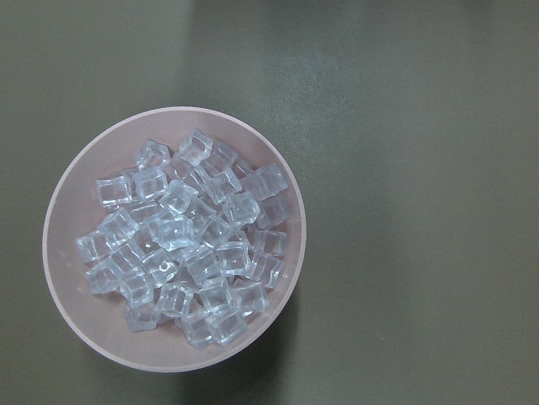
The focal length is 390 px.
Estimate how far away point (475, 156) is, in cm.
39.4
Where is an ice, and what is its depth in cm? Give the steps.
Location: (195, 147)
Opposite edges: (182, 138), (208, 156)
Apparent span = √((208 - 182)² + (156 - 138)²) = 32 px
Physical span ≈ 2.7 cm
Distance from the camera = focal length · physical span / apparent span = 390 · 2.7 / 32 = 32.9 cm
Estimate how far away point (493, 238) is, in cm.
37.6
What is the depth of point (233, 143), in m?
0.338
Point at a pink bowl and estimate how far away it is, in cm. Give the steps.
Location: (162, 349)
Opposite edges: (78, 335), (269, 143)
Apparent span = √((269 - 78)² + (335 - 143)²) = 271 px
Physical span ≈ 19.9 cm
Distance from the camera = focal length · physical span / apparent span = 390 · 19.9 / 271 = 28.6 cm
